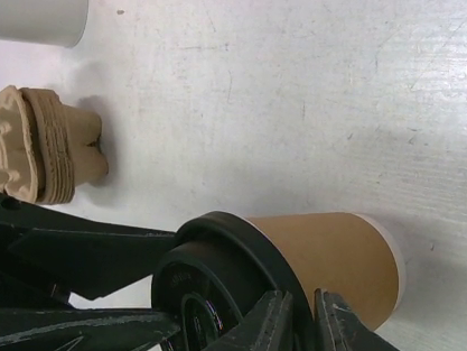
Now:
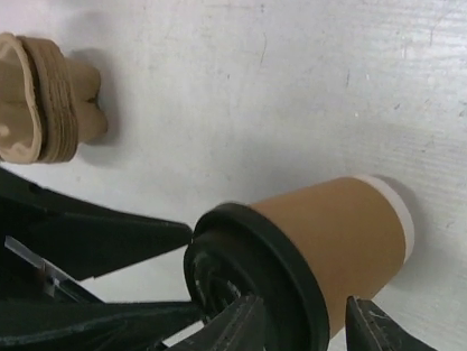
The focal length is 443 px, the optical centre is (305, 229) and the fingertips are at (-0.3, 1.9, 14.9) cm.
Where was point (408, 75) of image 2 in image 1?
[358, 103]
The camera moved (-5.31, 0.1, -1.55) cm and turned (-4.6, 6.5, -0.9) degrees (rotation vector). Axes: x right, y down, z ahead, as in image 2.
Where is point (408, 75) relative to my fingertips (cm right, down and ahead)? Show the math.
Match in image 1: (358, 103)
Lens distortion: small
Without the rotation = (358, 103) rotated by (4.6, -6.5, 0.9) degrees = (310, 65)
Disparity in x = 310 − 408 = -98 px
Pixels from centre = 310 − 305 = 5 px
Depth = (focal length × move right − pixels from centre × move ahead) / disparity = (443 × (-5.31) − 5 × (-1.55)) / (-98) = (-2352.33 − (-7.75)) / (-98) = -2344.58 / (-98) = 23.9 cm
Right of the camera = (x − centre x) × depth / focal length = (408 − 305) × 23.9 / 443 = 5.6 cm
Down from the camera = (y − centre y) × depth / focal length = (75 − 229) × 23.9 / 443 = -8.3 cm
From the fingertips = (right, down, depth) − fingertips = (5.6, -8.3, 23.9) − (-0.3, 1.9, 14.9) = (5.9, -10.2, 9.0) cm
Is that point where the fingertips would close? no
